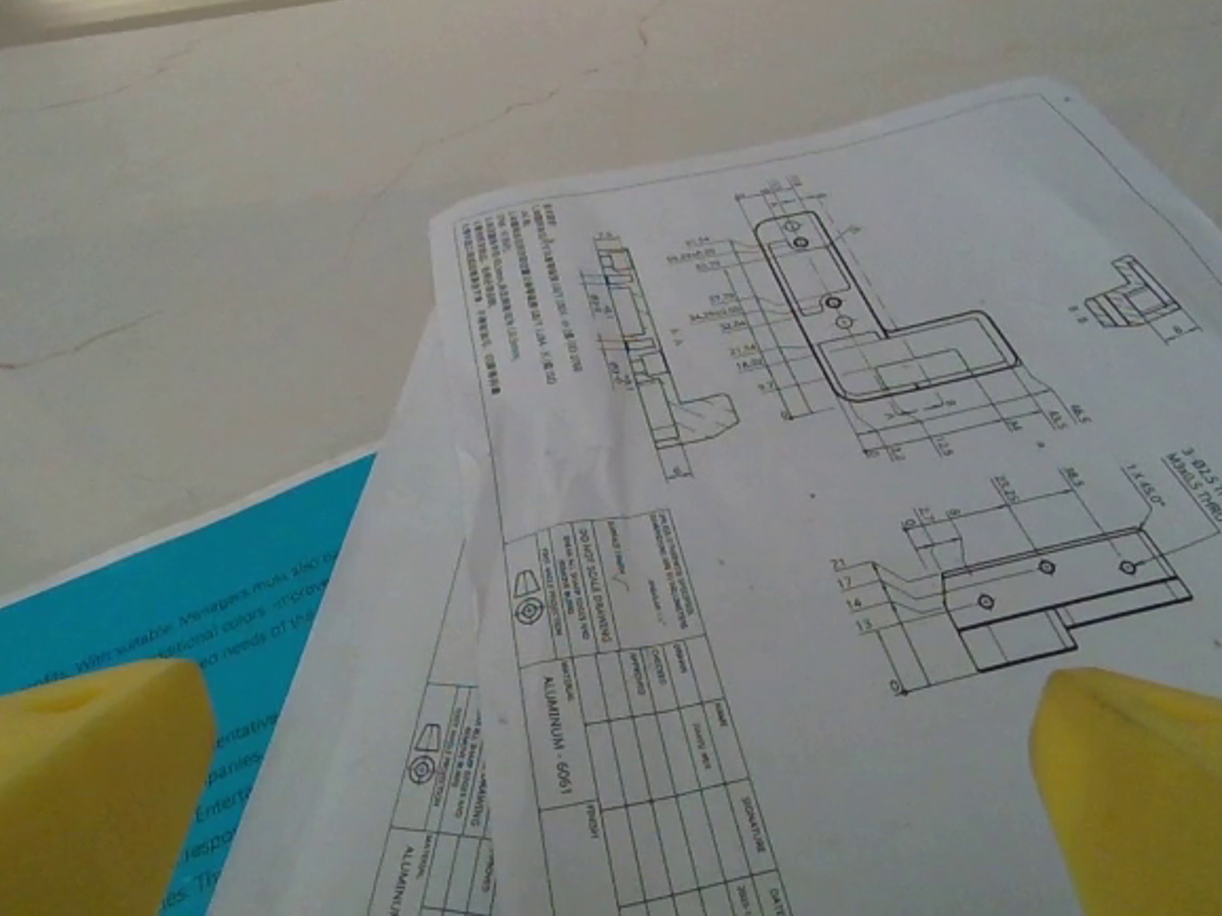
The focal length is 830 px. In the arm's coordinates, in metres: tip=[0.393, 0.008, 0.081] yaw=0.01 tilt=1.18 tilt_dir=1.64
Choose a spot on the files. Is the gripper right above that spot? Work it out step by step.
Files: pixel (824, 539)
Going straight down, the gripper lands at: (662, 848)
Error right in the image ≈ 0.037 m
Error up in the image ≈ 0.061 m
Image right, in the arm's axes = (cos(yaw), sin(yaw)) = (cos(0.01), sin(0.01)) = (1.000, 0.010)
Image up, in the arm's axes = (-sin(yaw), cos(yaw)) = (-0.010, 1.000)
Move = error right * image right + error up * image up = 0.037 * (1.000, 0.010) + 0.061 * (-0.010, 1.000) = (0.036, 0.061) m
Goal = tip + move = (0.393, 0.008) + (0.036, 0.061) = (0.429, 0.069) m
Distance to move = sqrt(0.036^2 + 0.061^2) = 0.071 m
Lined up (within 0.02 m)? 0.071 >= 0.02, so no
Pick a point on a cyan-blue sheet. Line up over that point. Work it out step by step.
Cyan-blue sheet: pixel (129, 632)
Going straight down, the gripper lands at: (662, 848)
Error right in the image ≈ -0.119 m
Error up in the image ≈ 0.045 m
Image right, in the arm's axes = (cos(yaw), sin(yaw)) = (cos(0.01), sin(0.01)) = (1.000, 0.010)
Image up, in the arm's axes = (-sin(yaw), cos(yaw)) = (-0.010, 1.000)
Move = error right * image right + error up * image up = -0.119 * (1.000, 0.010) + 0.045 * (-0.010, 1.000) = (-0.119, 0.044) m
Goal = tip + move = (0.393, 0.008) + (-0.119, 0.044) = (0.274, 0.052) m
Distance to move = sqrt((-0.119)^2 + 0.044^2) = 0.127 m
Lined up to begin with (within 0.02 m)? 0.127 >= 0.02, so no
